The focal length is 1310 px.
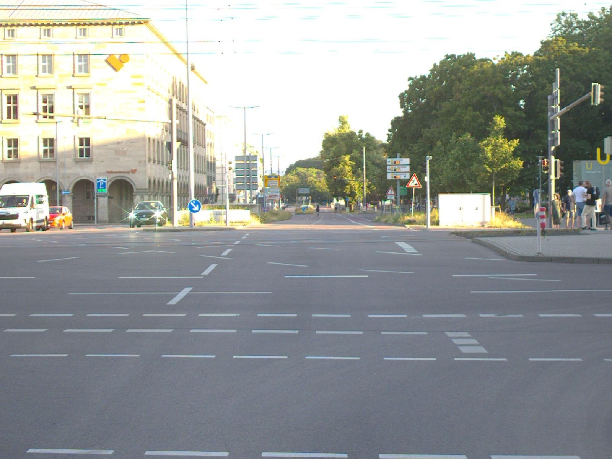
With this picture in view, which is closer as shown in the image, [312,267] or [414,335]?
[414,335]

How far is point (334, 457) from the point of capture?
25.9ft

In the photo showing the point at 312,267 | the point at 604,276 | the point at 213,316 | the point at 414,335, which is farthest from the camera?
the point at 312,267

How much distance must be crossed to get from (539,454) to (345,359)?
448 centimetres

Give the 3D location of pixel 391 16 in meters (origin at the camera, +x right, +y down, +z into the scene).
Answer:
(2.55, -6.34, 39.18)

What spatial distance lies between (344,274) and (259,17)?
55.3 feet

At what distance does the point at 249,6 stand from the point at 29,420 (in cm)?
2755

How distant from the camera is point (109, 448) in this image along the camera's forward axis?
809 centimetres

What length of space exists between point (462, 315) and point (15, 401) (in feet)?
25.7

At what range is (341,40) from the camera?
3616 centimetres

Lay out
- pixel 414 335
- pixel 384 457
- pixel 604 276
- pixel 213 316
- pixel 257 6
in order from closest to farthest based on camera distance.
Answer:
pixel 384 457 < pixel 414 335 < pixel 213 316 < pixel 604 276 < pixel 257 6

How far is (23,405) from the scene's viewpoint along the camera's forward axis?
9.61 meters

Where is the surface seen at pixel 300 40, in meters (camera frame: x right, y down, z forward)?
(-0.16, -5.14, 35.95)

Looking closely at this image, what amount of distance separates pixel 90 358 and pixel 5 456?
14.6 feet

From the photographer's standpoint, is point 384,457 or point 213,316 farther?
point 213,316

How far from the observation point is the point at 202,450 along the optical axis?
8065mm

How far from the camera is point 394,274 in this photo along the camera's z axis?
921 inches

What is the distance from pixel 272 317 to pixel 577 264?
34.7 ft

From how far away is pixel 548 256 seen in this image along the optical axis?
2598cm

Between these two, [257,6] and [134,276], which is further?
[257,6]

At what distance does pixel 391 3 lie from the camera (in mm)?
35894

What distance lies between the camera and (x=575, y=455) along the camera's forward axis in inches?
318

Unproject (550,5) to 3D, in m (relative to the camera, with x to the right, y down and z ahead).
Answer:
(6.82, -6.18, 36.40)
